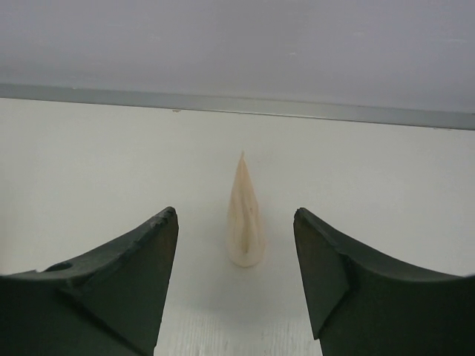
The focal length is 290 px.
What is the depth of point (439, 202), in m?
0.28
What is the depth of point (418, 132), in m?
0.32
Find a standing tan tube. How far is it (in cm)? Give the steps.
Position in the image: (245, 222)
Edges: (246, 162), (246, 267)
Apparent size = 267 - 162 = 105 px
Physical size ≈ 10.7 cm
Distance = focal length × physical size / apparent size = 290 × 10.7 / 105 = 29.6 cm
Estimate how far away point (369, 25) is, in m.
0.26
